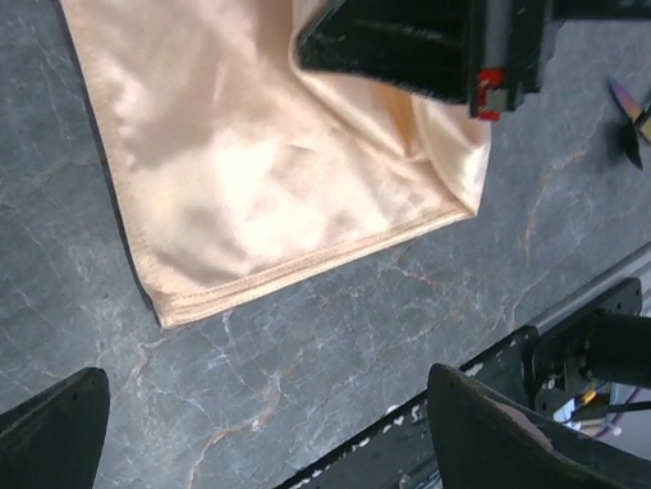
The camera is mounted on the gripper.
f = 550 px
How far left/right must the TCP travel to sit in line with the cloth near (284, 167)?
-> right: 10 millimeters
How far past the fingertips, in the pointing direction, is the cloth near (284, 167)?
1: 172 millimeters
2: 282 millimeters
3: 105 millimeters
-> 1
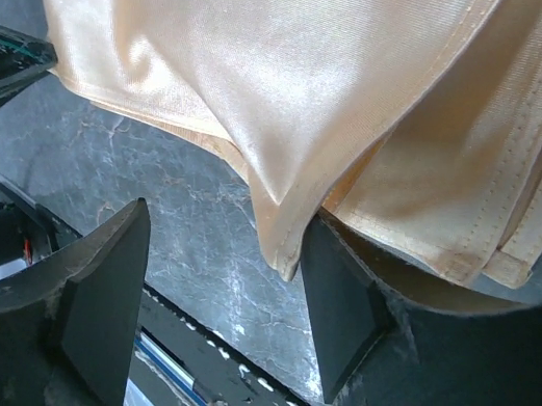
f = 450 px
How far left/right must the TCP travel to sit in line with the cloth near (381, 50)?
1: right: 49 millimeters
2: left: 49 millimeters
-> 1
How far past the fingertips, in the pointing direction, is the cloth near (381, 50)?
1: 6 millimeters
2: 32 millimeters
3: 11 millimeters
4: 18 millimeters
-> 2
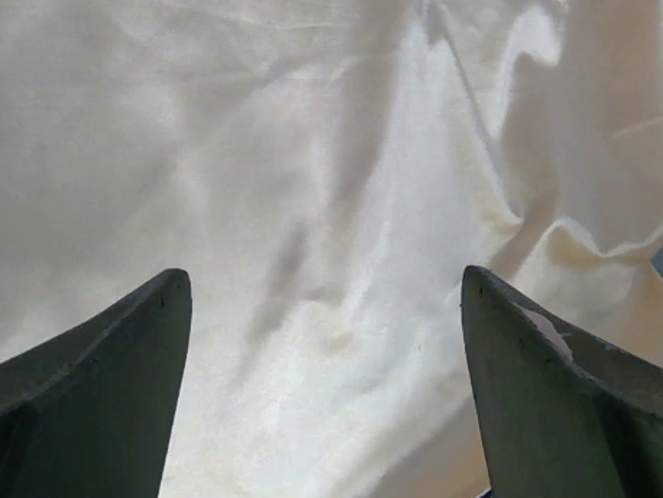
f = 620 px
How far left/right must the TCP travel to sit in line with the cloth near (284, 75)?
-> left: 14 millimeters
How far past the fingertips, in the pointing direction, is the cloth near (284, 75)?
1: 97 millimeters
2: 68 millimeters
-> 1
